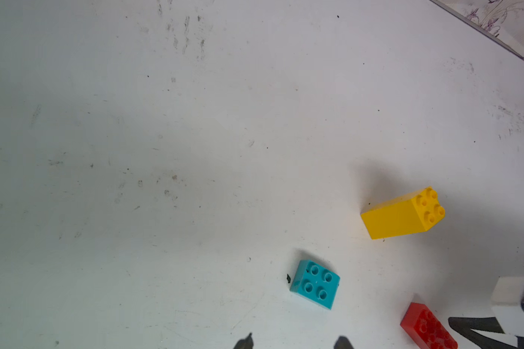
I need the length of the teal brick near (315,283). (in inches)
1.8 in
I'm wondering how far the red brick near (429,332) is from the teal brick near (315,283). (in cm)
15.4 cm
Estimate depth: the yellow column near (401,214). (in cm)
25.1 cm
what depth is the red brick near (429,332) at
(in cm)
28.6 cm
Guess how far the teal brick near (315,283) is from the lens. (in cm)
24.5 cm
